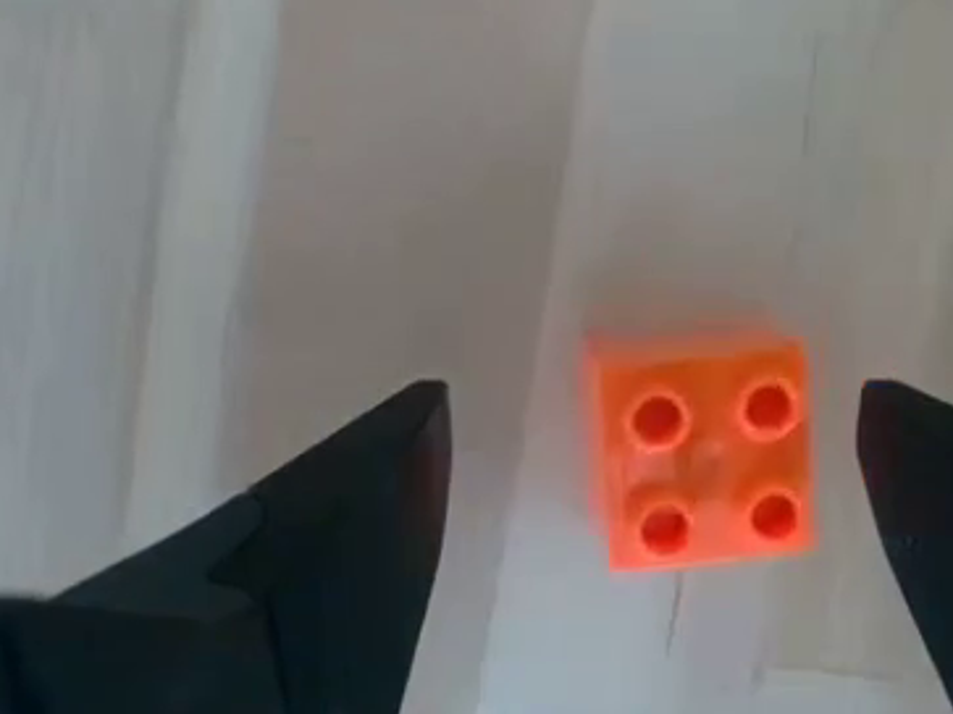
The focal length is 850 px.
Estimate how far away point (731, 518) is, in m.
0.12
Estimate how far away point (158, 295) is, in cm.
13.5
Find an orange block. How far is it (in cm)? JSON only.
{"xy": [699, 400], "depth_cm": 12.2}
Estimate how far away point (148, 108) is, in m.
0.13
